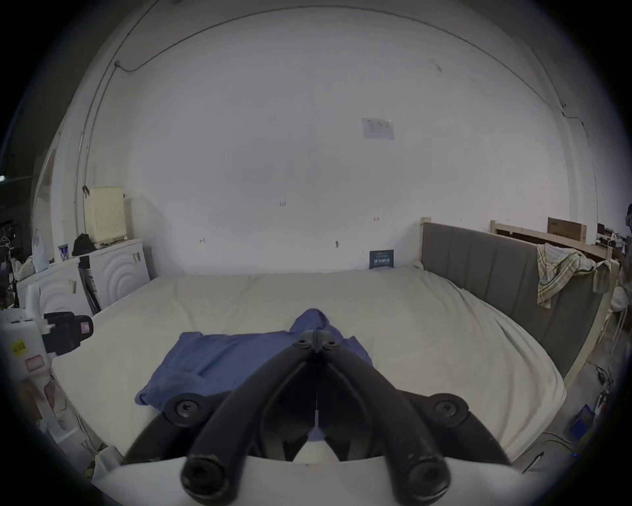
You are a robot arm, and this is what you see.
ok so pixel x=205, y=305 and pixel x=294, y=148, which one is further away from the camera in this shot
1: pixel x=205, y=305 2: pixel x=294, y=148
2
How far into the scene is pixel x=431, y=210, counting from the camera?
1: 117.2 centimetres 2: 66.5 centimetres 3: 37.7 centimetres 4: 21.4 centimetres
1
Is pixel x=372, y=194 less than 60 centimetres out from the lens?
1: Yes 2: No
2
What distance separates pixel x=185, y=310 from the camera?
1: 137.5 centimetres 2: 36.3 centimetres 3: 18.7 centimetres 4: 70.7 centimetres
4
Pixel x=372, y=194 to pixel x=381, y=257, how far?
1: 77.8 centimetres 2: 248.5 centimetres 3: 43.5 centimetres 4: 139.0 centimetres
3
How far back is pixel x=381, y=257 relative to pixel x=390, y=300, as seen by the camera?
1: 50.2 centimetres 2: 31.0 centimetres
1
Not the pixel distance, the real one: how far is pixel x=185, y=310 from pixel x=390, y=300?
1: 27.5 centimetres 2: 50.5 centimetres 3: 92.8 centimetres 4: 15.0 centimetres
3
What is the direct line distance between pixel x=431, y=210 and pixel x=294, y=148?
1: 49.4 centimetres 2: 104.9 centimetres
2
